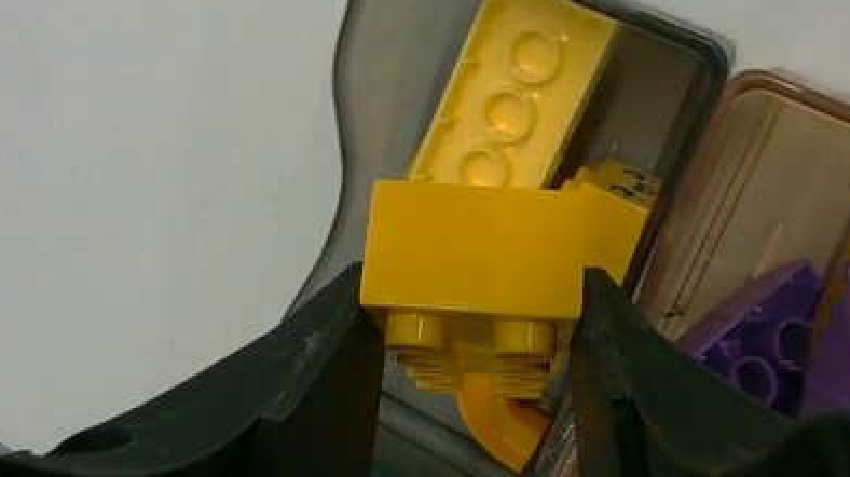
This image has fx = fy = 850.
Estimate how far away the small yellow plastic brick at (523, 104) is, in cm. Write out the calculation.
True span ≈ 3.3 cm
Opposite edges: (453, 73), (573, 127)
Span in the image = √((573 − 453)² + (127 − 73)²) = 132 px
Distance = focal length × true span / span in the image = 850 × 3.3 / 132 = 21.2 cm
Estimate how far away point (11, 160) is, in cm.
31.7
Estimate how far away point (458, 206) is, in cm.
12.1
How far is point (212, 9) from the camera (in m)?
0.271
